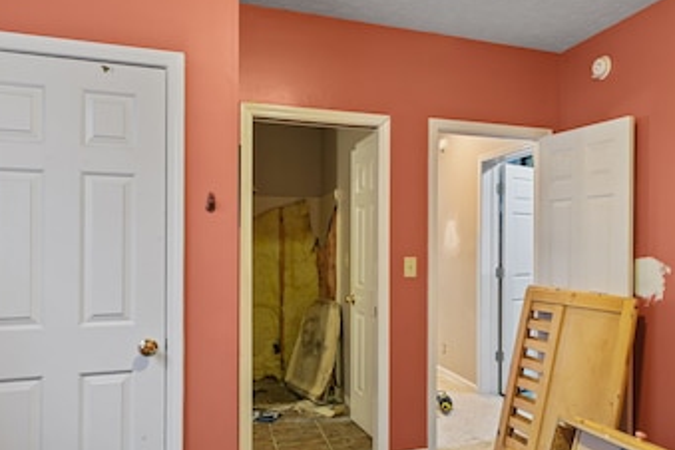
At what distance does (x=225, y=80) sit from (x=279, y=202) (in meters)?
2.98

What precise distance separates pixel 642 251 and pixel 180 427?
2.44 metres

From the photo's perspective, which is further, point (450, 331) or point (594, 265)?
point (450, 331)

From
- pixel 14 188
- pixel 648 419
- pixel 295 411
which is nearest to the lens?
pixel 14 188

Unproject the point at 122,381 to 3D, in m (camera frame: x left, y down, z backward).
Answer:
(0.82, 0.62, -2.33)

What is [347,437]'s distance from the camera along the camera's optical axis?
3.81 m

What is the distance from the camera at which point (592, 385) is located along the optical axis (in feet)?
9.31

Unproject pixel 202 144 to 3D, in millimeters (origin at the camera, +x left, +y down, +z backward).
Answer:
(538, -333, -2436)

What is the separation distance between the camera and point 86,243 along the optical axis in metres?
2.31

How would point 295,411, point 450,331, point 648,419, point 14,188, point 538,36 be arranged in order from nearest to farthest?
point 14,188 < point 648,419 < point 538,36 < point 295,411 < point 450,331

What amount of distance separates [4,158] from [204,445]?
52.9 inches

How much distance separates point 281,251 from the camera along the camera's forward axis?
5.38 meters

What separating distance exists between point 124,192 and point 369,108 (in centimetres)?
151

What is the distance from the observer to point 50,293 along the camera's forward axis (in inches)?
90.0

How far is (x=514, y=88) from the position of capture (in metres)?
3.54

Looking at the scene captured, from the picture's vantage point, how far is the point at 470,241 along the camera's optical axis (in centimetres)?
501

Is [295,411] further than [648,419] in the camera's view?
Yes

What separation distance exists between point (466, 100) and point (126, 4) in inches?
77.3

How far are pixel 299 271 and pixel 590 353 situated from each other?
3036mm

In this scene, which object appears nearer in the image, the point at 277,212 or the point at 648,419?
the point at 648,419

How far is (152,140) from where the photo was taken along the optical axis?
236 cm

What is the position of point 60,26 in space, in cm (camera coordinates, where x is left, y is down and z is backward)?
(102, -75, -232)

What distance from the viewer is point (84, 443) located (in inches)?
90.2
